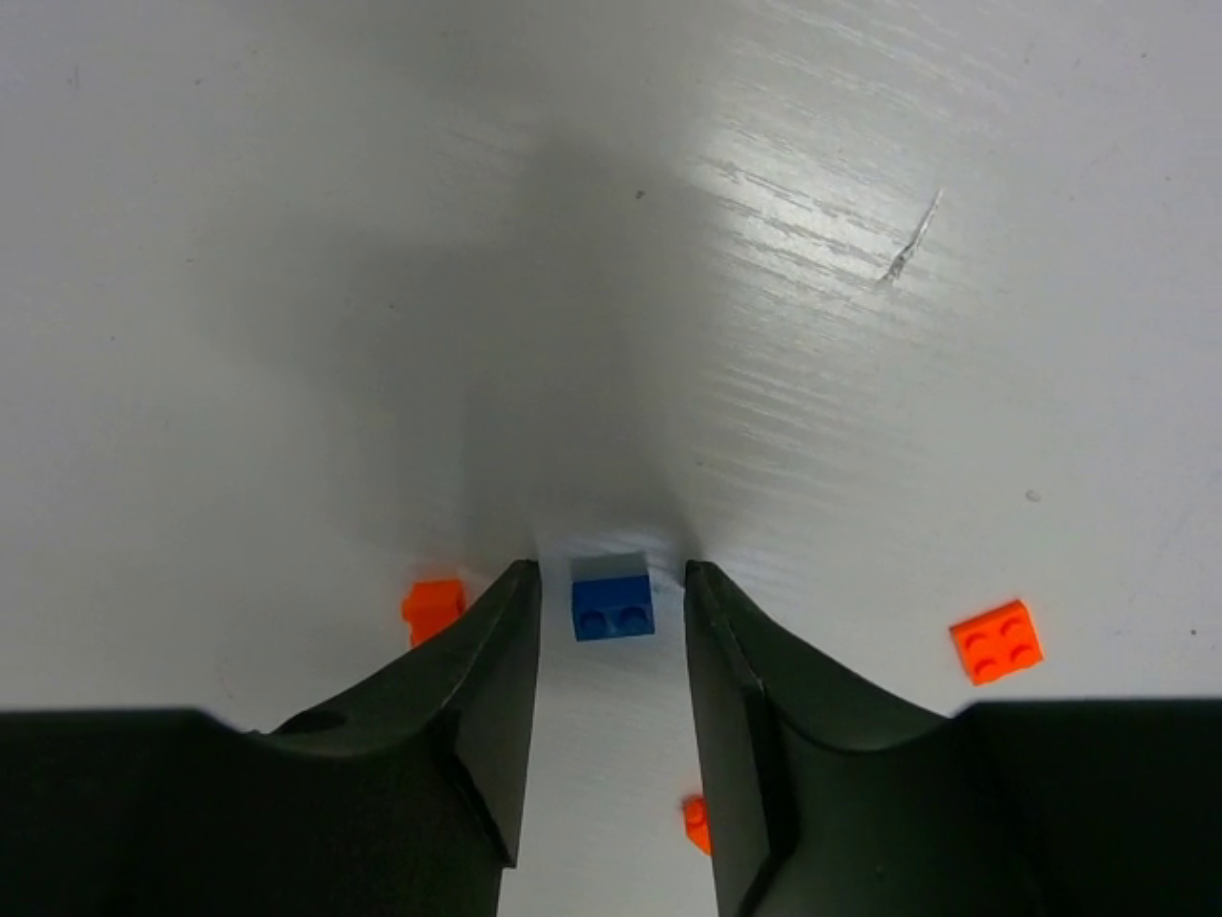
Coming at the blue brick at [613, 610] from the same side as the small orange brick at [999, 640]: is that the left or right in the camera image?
right
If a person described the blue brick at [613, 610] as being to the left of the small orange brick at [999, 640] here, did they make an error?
no
